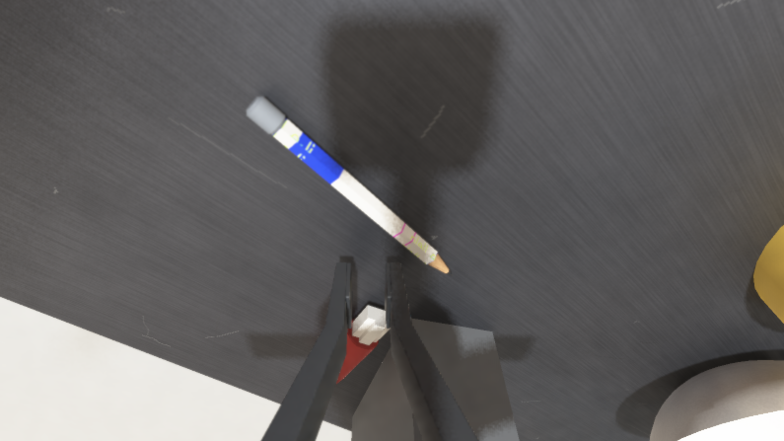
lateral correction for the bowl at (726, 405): Right
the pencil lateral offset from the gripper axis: 0.9 centimeters left
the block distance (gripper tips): 6.0 centimeters
